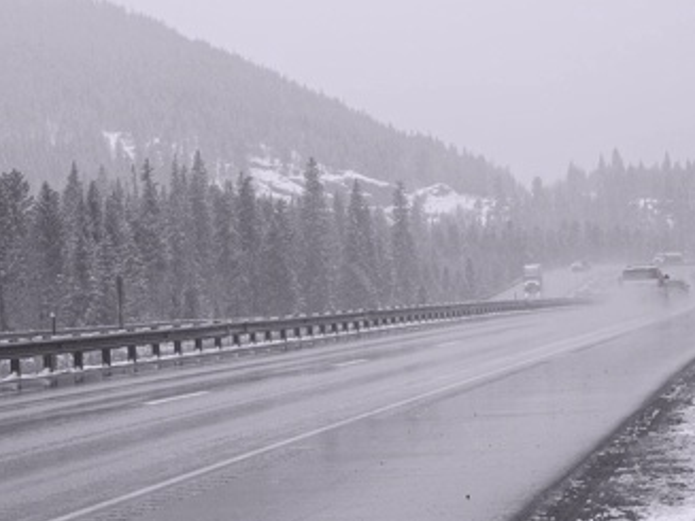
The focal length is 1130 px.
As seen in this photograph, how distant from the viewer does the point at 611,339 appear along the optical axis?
36.4 m

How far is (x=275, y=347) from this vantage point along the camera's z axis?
39351 mm

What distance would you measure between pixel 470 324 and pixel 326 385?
34807 mm

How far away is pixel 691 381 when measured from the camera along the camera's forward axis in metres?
20.7

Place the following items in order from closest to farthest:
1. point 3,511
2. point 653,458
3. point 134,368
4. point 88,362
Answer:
point 3,511
point 653,458
point 134,368
point 88,362

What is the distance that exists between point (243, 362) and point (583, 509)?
23.0m

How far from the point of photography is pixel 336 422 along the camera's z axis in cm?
1590

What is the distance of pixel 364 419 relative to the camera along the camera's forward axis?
52.9 ft

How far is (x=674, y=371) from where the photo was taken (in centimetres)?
2319

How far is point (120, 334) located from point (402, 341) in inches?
531

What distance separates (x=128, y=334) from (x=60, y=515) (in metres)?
21.5

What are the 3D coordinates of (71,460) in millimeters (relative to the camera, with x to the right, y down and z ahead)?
(-3115, 2252, 12621)

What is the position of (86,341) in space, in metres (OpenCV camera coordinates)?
(-6.72, 2.08, 28.78)

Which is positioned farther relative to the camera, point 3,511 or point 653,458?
point 653,458

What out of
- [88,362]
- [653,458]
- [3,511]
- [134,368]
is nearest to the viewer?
[3,511]

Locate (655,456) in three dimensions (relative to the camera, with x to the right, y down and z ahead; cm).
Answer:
(325, 207, 1209)

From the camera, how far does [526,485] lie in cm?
1055

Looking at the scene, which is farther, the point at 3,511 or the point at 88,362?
the point at 88,362

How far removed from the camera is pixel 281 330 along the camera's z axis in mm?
43040

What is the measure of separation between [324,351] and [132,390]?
521 inches

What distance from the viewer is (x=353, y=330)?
51507 millimetres

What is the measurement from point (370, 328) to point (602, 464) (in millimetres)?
40738
